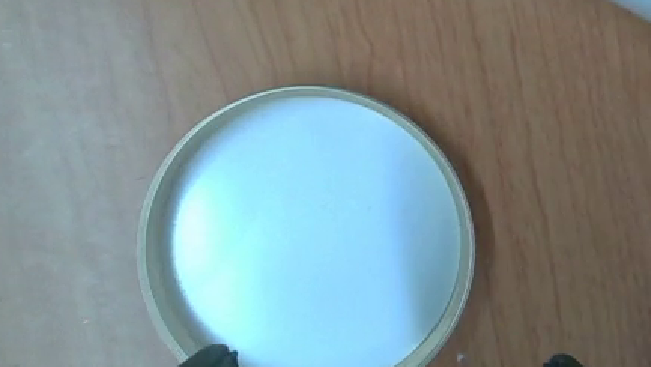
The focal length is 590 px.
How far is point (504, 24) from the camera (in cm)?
16.2
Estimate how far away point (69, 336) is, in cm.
16.2
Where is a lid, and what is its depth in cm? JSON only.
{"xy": [307, 229], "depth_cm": 16.1}
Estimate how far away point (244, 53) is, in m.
0.160
